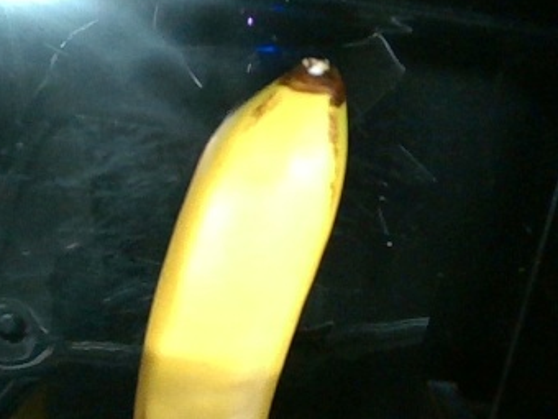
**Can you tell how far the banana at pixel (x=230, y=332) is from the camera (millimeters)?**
147mm.

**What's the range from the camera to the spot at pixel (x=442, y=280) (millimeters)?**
182mm.

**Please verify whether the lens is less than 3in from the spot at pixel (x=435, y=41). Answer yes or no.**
No.

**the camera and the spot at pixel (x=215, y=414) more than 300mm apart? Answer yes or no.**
No.

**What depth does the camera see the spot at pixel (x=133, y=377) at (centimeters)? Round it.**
20cm.

